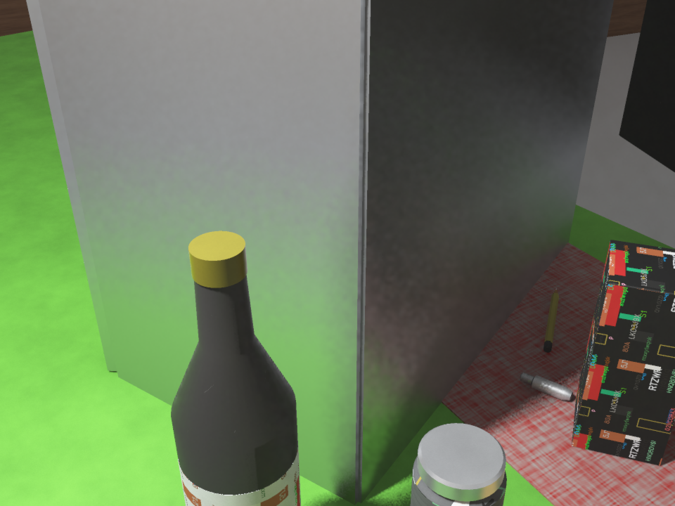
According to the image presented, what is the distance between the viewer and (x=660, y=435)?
0.640 metres

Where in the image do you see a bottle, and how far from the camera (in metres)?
(233, 393), 0.424 metres

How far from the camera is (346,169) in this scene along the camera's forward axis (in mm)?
466

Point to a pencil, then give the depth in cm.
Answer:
[551, 322], 81.8 cm

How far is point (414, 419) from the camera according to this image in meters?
0.675

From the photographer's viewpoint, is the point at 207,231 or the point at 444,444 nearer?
the point at 444,444

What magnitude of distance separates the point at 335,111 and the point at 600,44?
487mm

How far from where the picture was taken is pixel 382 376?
0.582 metres

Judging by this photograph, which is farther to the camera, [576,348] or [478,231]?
[576,348]

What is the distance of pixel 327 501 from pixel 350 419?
0.097 meters

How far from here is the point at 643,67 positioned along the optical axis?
0.885 meters

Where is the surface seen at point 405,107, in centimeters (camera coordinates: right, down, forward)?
(4.3, -9.2, 48.0)

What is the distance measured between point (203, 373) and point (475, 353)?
16.20 inches

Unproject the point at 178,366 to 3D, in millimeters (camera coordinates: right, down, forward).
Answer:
(-145, 103, 685)

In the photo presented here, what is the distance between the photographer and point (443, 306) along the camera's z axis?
0.650 m

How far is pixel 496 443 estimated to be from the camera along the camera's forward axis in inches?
19.76

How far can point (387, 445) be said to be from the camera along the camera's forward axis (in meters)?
0.637

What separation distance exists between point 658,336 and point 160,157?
0.409m

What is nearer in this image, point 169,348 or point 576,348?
point 169,348
